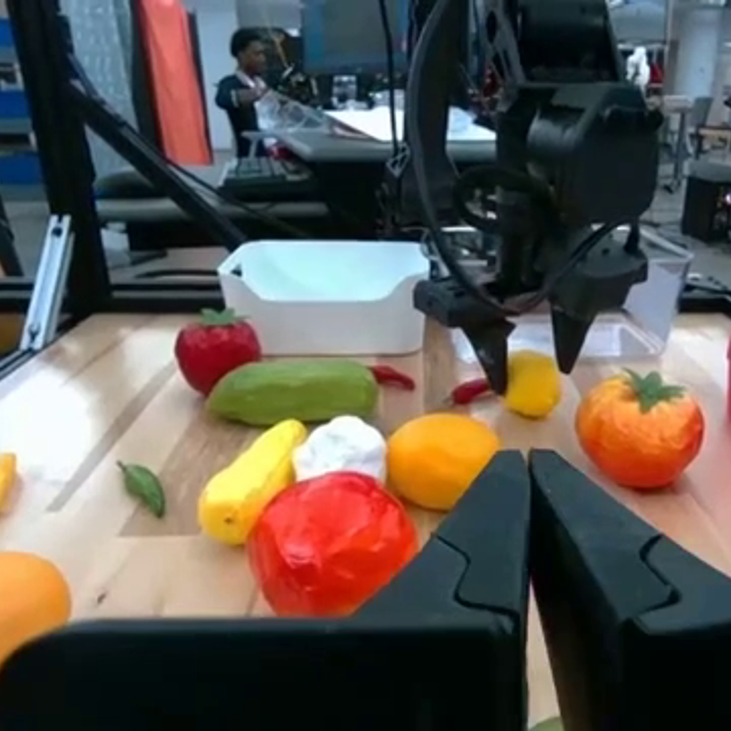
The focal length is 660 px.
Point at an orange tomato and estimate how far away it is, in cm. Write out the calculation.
Pixel: (638, 425)
Opposite edges: (597, 385), (684, 471)
Size in pixels = √((684 - 597)² + (471 - 385)²) = 122 px
Physical size ≈ 7.6 cm
Depth = focal length · physical size / size in pixels = 660 · 7.6 / 122 = 41.1 cm
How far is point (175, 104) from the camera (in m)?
4.135
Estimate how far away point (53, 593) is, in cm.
27.7
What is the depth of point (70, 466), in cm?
43.6
